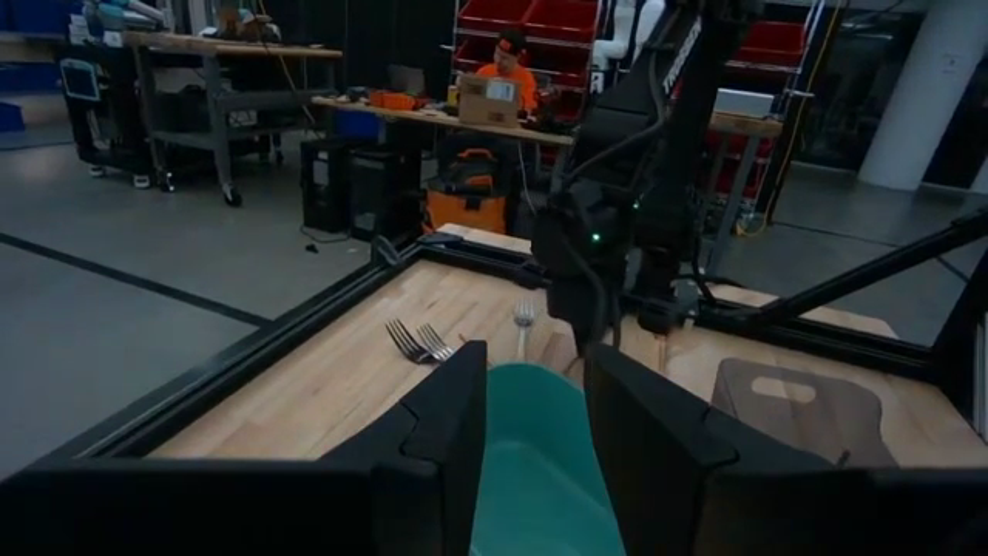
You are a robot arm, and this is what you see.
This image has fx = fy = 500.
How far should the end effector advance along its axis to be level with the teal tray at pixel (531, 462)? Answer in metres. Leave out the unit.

0.257

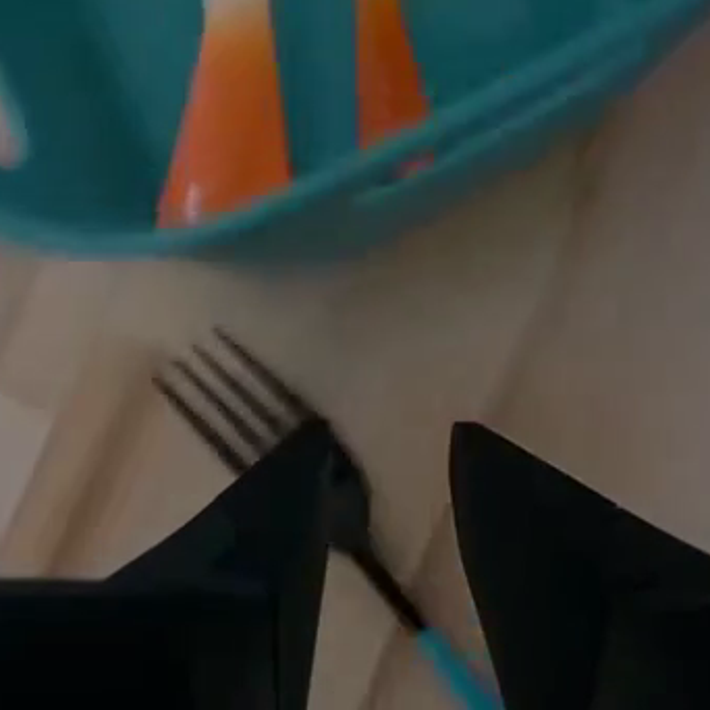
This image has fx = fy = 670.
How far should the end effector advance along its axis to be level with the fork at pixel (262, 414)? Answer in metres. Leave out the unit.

0.044

